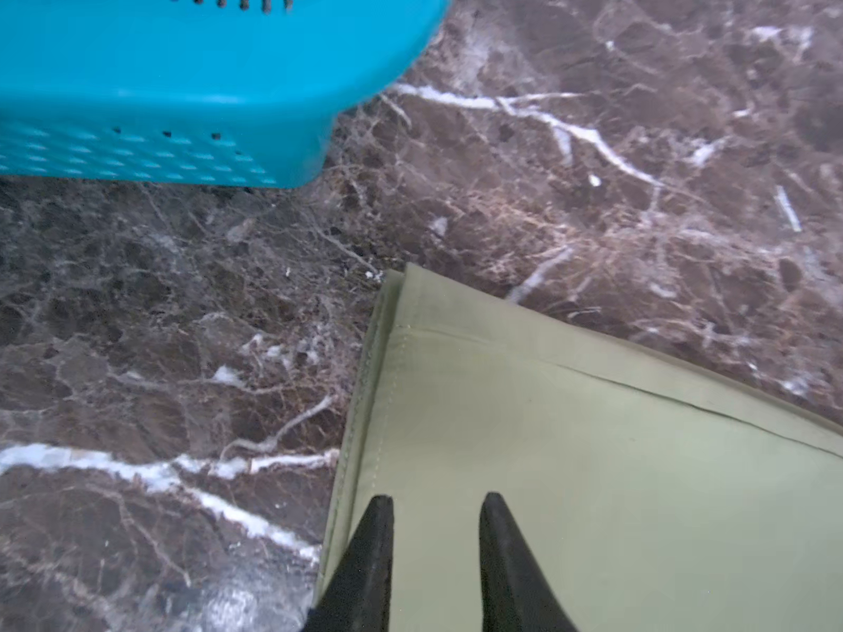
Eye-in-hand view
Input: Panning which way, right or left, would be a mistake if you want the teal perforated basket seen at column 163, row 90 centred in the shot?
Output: right
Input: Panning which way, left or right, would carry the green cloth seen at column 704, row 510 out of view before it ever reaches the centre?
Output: left
